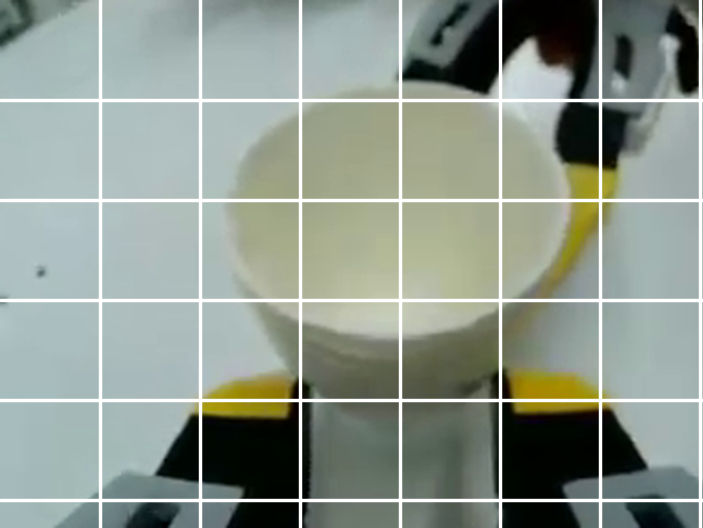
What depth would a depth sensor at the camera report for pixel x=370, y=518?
15.5cm.
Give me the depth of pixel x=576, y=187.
12.6cm.
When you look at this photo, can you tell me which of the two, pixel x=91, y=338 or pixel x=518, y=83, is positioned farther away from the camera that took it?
Pixel x=518, y=83.
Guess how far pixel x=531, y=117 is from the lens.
32.2cm.
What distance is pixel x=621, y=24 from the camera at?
12.9cm.
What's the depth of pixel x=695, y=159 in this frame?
27.6cm.
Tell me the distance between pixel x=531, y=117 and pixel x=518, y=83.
6.0cm.
